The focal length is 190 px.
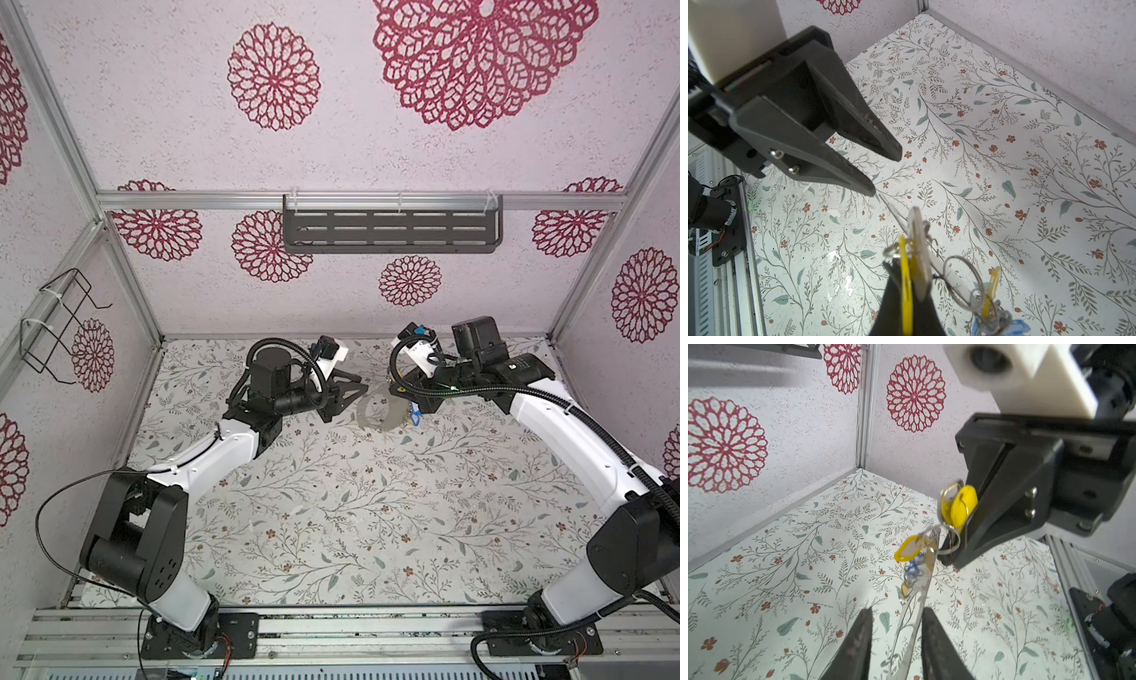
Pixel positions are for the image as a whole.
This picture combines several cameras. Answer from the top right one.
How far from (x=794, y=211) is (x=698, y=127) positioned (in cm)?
36.7

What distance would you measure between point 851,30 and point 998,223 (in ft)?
2.209

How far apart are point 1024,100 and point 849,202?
1.416ft

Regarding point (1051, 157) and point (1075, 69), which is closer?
point (1051, 157)

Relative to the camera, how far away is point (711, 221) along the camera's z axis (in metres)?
0.387

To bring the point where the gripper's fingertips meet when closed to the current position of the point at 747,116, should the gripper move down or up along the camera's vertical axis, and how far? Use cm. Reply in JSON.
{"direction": "up", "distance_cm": 7.3}

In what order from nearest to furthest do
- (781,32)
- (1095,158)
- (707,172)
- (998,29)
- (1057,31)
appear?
(781,32)
(1095,158)
(1057,31)
(998,29)
(707,172)

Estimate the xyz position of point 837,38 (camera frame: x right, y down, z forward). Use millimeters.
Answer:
(-243, -391, 591)

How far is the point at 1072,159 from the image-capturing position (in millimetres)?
346

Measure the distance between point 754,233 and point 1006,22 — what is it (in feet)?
2.444

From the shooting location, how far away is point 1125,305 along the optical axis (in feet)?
0.855

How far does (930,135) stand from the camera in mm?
423

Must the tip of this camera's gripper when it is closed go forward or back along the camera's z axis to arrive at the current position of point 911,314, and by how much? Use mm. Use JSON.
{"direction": "back", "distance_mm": 31}

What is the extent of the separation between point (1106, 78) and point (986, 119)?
220 mm

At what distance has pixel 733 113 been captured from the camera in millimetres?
92

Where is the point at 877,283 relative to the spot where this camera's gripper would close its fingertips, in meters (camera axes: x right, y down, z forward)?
(-0.057, 0.137, 0.231)

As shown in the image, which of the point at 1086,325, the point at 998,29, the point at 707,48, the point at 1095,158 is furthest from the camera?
the point at 998,29

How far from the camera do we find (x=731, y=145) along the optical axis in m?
0.115

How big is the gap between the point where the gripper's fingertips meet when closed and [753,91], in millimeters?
120

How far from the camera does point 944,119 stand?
434 millimetres

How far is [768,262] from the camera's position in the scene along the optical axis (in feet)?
1.242

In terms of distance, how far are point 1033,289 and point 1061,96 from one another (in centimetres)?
36.1

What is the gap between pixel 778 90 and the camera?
108 millimetres

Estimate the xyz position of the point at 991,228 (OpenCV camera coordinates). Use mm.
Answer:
(135, 96, 327)

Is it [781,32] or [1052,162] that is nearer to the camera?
[781,32]

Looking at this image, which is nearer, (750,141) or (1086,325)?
(750,141)

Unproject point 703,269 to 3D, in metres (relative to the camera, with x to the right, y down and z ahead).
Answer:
(-0.450, 0.205, 0.399)
